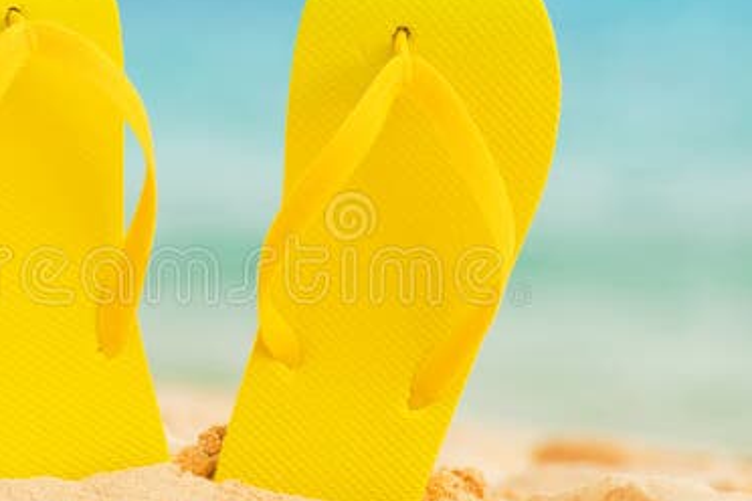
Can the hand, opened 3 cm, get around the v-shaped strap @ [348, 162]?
No.

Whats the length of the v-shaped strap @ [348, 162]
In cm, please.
12.9 cm.

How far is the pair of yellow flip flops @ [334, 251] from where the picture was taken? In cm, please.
78.8 cm.

